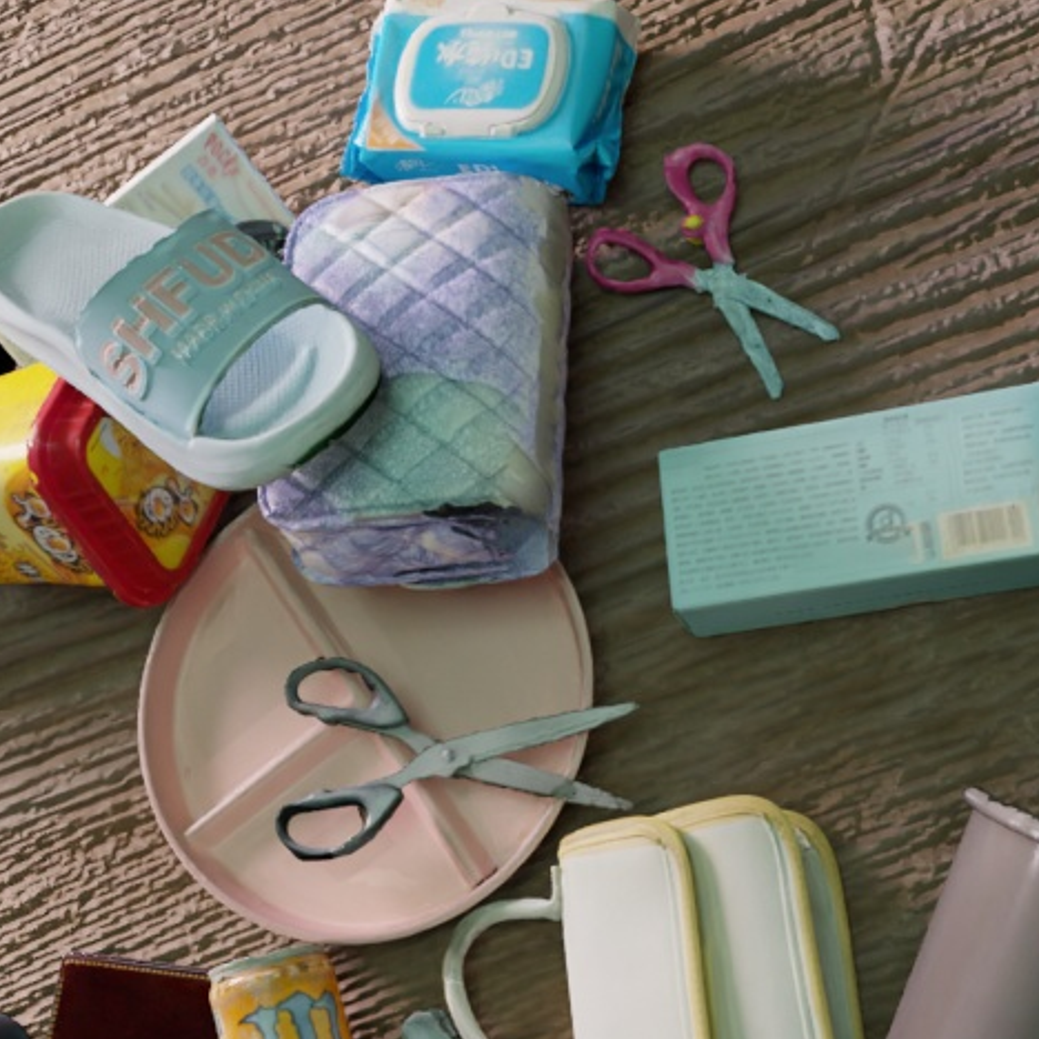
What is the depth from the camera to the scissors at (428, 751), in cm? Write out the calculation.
Edges: (283, 698), (634, 707)
Real span parallel to the image plane ≈ 15.8 cm
Span in pixels = √((634 - 283)² + (707 - 698)²) = 351 px
Focal length ≈ 2040 px
Distance = focal length × real span / span in pixels = 2040 × 15.8 / 351 = 91.8 cm
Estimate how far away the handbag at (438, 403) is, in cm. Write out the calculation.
Edges: (420, 178), (420, 587)
Real span parallel to the image plane ≈ 18.8 cm
Span in pixels = 587 - 178 = 409 px
Distance = focal length × real span / span in pixels = 2040 × 18.8 / 409 = 93.8 cm
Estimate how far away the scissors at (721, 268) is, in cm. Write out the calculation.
Edges: (663, 167), (840, 337)
Real span parallel to the image plane ≈ 11.4 cm
Span in pixels = √((840 - 663)² + (337 - 167)²) = 245 px
Distance = focal length × real span / span in pixels = 2040 × 11.4 / 245 = 94.9 cm
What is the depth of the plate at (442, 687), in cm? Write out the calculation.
Edges: (136, 707), (594, 707)
Real span parallel to the image plane ≈ 21.6 cm
Span in pixels = 594 - 136 = 458 px
Distance = focal length × real span / span in pixels = 2040 × 21.6 / 458 = 96.2 cm
